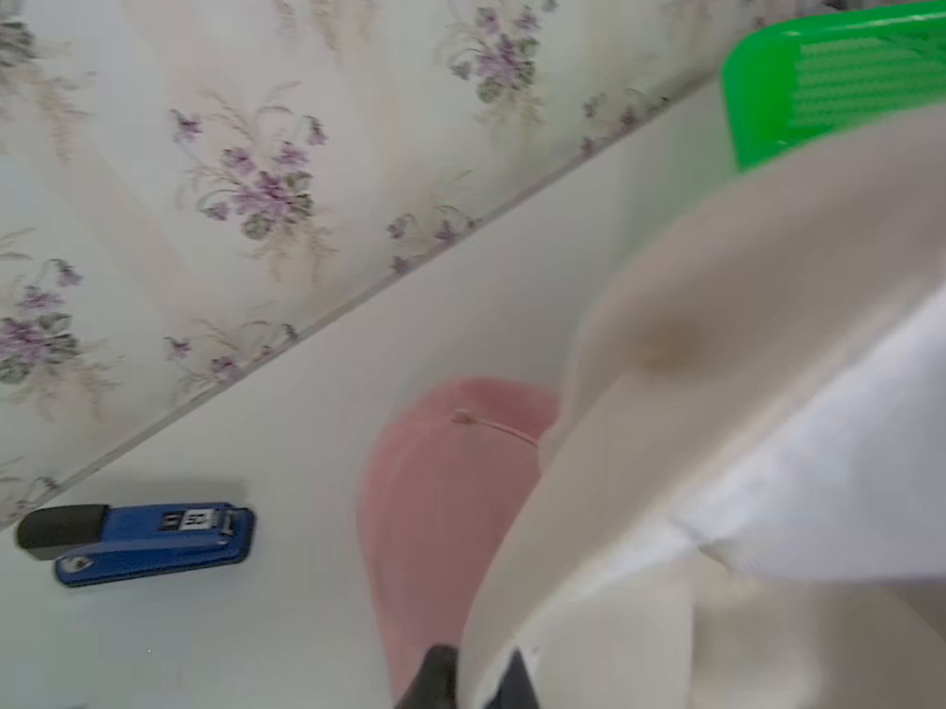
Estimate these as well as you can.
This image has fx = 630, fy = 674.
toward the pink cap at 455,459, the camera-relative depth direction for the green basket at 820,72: closer
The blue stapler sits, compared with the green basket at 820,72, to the left in the photo.
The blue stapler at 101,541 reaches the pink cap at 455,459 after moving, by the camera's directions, 24.5 centimetres right, 7.2 centimetres up and 9.2 centimetres back.
